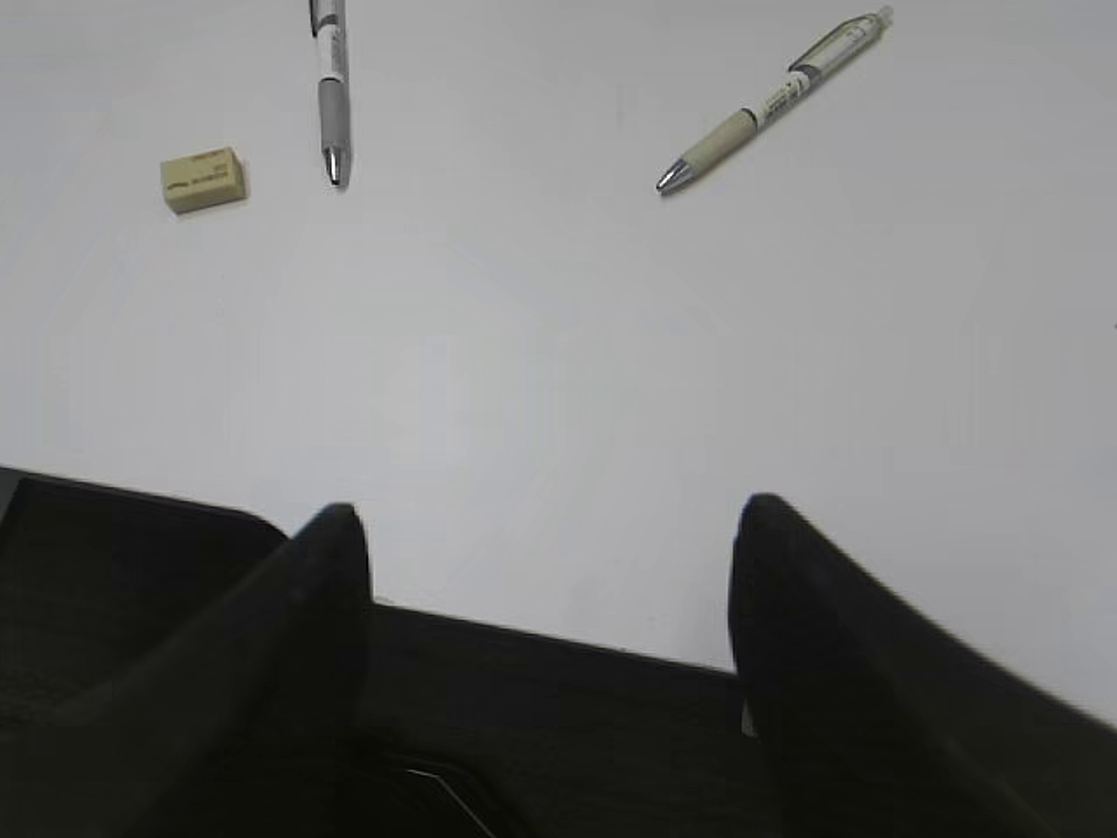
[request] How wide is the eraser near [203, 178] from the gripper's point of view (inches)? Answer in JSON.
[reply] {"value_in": 1.0}
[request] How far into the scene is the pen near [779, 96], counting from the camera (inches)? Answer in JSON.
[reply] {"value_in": 15.1}
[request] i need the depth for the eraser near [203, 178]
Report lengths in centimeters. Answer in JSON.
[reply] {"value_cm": 37.8}
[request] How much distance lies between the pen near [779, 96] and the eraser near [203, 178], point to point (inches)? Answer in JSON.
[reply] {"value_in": 10.1}
